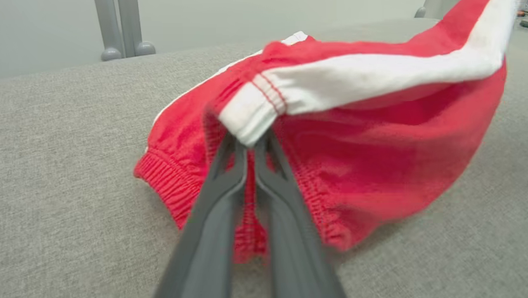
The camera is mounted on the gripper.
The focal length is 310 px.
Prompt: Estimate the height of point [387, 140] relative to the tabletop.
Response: Roughly 7.8 cm.

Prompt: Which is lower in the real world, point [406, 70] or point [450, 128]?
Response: Point [450, 128].

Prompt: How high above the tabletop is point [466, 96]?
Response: Roughly 8.6 cm.

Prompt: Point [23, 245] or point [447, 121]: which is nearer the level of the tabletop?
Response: Point [23, 245].

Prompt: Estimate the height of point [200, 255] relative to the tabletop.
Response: Roughly 10.0 cm.

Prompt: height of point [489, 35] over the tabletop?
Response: Roughly 10.3 cm.

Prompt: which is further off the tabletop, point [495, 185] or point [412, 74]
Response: Point [412, 74].

